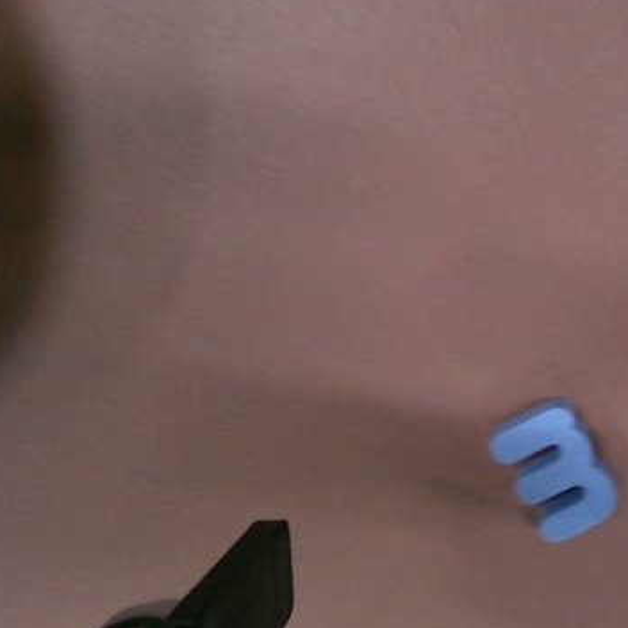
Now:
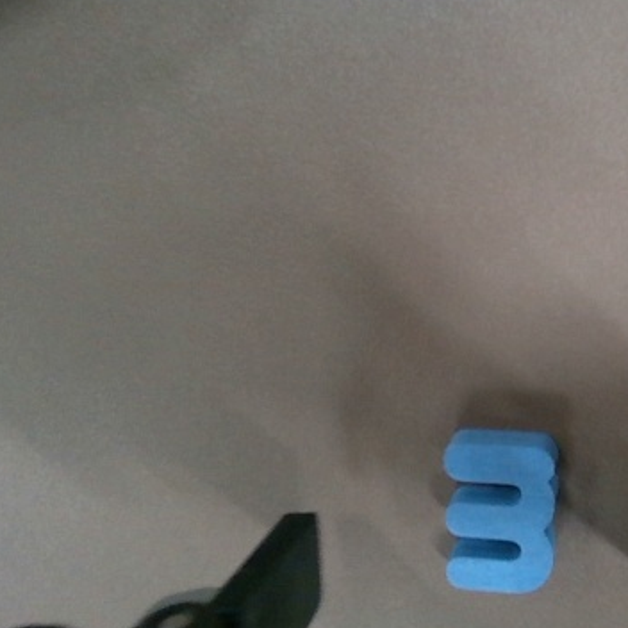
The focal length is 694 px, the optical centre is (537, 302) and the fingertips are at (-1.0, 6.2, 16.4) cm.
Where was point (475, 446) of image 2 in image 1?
[511, 431]
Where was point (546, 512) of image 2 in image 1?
[587, 451]
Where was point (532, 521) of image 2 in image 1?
[581, 463]
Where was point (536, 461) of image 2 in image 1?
[558, 419]
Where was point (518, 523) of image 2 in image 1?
[572, 471]
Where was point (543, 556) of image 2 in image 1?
[605, 484]
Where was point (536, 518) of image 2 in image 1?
[583, 459]
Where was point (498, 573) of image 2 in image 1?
[578, 515]
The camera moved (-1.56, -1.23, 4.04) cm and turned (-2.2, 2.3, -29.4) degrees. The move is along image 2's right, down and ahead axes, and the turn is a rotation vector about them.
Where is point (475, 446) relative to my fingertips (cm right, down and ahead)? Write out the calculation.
Match in image 1: (511, 431)
Lens distortion: small
Without the rotation = (511, 431) rotated by (2.2, -2.3, 29.4) degrees = (431, 369)
Parallax in y = 369 - 446 = -77 px
Pixels from centre = 369 - 302 = 67 px
Depth = (focal length * move down - pixels from centre * move ahead) / parallax = (694 * (-1.23) - 67 * 4.04) / (-77) = (-853.62 - 270.68) / (-77) = -1124.3 / (-77) = 14.6 cm
Right of the camera = (x - centre x) * depth / focal length = (475 - 537) * 14.6 / 694 = -1.3 cm
Down from the camera = (y - centre y) * depth / focal length = (446 - 302) * 14.6 / 694 = 3.0 cm
Offset = (right, down, depth) - fingertips = (-1.3, 3.0, 14.6) - (-1.0, 6.2, 16.4) = (-0.3, -3.2, -1.8) cm
Would closing now pinch that exact spot? no
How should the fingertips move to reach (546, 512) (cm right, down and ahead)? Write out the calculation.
Match in image 1: (587, 451)
Lens distortion: small
Without the rotation = (587, 451) rotated by (2.2, -2.3, 29.4) degrees = (488, 423)
Parallax in y = 423 - 512 = -89 px
Pixels from centre = 423 - 302 = 121 px
Depth = (focal length * move down - pixels from centre * move ahead) / parallax = (694 * (-1.23) - 121 * 4.04) / (-89) = (-853.62 - 488.84) / (-89) = -1342.46 / (-89) = 15.1 cm
Right of the camera = (x - centre x) * depth / focal length = (546 - 537) * 15.1 / 694 = 0.2 cm
Down from the camera = (y - centre y) * depth / focal length = (512 - 302) * 15.1 / 694 = 4.6 cm
Offset = (right, down, depth) - fingertips = (0.2, 4.6, 15.1) - (-1.0, 6.2, 16.4) = (1.2, -1.6, -1.3) cm
Would closing now pinch that exact spot? maybe
